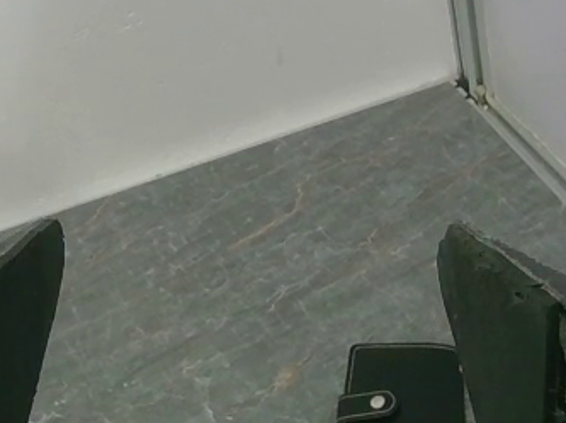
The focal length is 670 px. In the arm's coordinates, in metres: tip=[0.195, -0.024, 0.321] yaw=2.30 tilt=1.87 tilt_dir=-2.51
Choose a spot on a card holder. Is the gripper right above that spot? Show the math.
Card holder: pixel (401, 401)
Where the gripper would land: below the picture
Offset right in the picture ≈ 0.018 m
Offset up in the picture ≈ 0.162 m
Picture right, in the arm's axes = (cos(yaw), sin(yaw)) = (cos(2.30), sin(2.30)) = (-0.666, 0.746)
Picture up, in the arm's axes = (-sin(yaw), cos(yaw)) = (-0.746, -0.666)
Move = offset right × picture right + offset up × picture up = 0.018 × (-0.666, 0.746) + 0.162 × (-0.746, -0.666) = (-0.133, -0.094) m
New position = tip + move = (0.195, -0.024) + (-0.133, -0.094) = (0.062, -0.118) m
Distance to move = √((-0.133)² + (-0.094)²) = 0.163 m
Lined up (within 0.02 m)? 0.163 ≥ 0.02, so no
